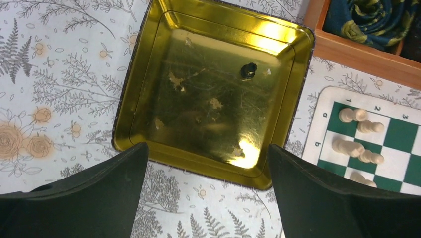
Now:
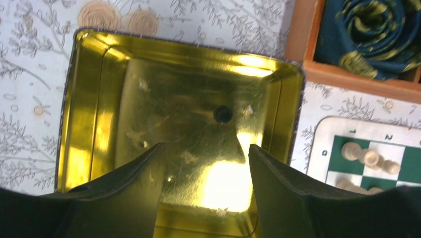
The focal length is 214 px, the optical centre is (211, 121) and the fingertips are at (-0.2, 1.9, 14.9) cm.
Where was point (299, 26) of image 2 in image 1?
[313, 9]
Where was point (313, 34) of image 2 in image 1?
[323, 10]
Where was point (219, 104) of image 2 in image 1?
[245, 64]
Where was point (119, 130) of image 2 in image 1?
[164, 76]
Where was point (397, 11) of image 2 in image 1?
[387, 3]
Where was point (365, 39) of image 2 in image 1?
[361, 22]
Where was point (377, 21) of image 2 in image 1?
[371, 9]
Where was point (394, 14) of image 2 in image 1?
[384, 5]
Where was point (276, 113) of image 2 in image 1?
[290, 72]
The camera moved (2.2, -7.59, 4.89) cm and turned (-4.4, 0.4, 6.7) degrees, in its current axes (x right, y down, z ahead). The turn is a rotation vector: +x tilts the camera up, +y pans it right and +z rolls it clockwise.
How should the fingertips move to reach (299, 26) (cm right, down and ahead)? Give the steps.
Same point in image 1: (313, 9)
Lens distortion: small
Corrected for the turn = (313, 9) rotated by (4.4, -0.4, -6.7) degrees = (301, -24)
Disparity in y = -24 − 26 = -50 px
Pixels from centre = -24 − 121 = -145 px
Depth = (focal length × move down − pixels from centre × move ahead) ÷ disparity = (214 × (-7.59) − (-145) × 4.89) ÷ (-50) = (-1624.26 − (-709.05)) ÷ (-50) = -915.21 ÷ (-50) = 18.3 cm
Right of the camera = (x − centre x) × depth ÷ focal length = (299 − 211) × 18.3 ÷ 214 = 7.5 cm
Down from the camera = (y − centre y) × depth ÷ focal length = (26 − 121) × 18.3 ÷ 214 = -8.1 cm
From the fingertips = (right, down, depth) − fingertips = (7.5, -8.1, 18.3) − (-0.2, 1.9, 14.9) = (7.7, -10.0, 3.4) cm
Is that point where the fingertips would close? no
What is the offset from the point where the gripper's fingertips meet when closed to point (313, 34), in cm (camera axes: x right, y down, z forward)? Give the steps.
Same point in image 1: (323, 10)
Lens distortion: small
Corrected for the turn = (323, 10) rotated by (4.4, -0.4, -6.7) degrees = (311, -24)
Disparity in y = -24 − 34 = -58 px
Pixels from centre = -24 − 121 = -145 px
Depth = (focal length × move down − pixels from centre × move ahead) ÷ disparity = (214 × (-7.59) − (-145) × 4.89) ÷ (-58) = (-1624.26 − (-709.05)) ÷ (-58) = -915.21 ÷ (-58) = 15.8 cm
Right of the camera = (x − centre x) × depth ÷ focal length = (313 − 211) × 15.8 ÷ 214 = 7.5 cm
Down from the camera = (y − centre y) × depth ÷ focal length = (34 − 121) × 15.8 ÷ 214 = -6.4 cm
From the fingertips = (right, down, depth) − fingertips = (7.5, -6.4, 15.8) − (-0.2, 1.9, 14.9) = (7.7, -8.3, 0.9) cm
Is that point where the fingertips would close? no
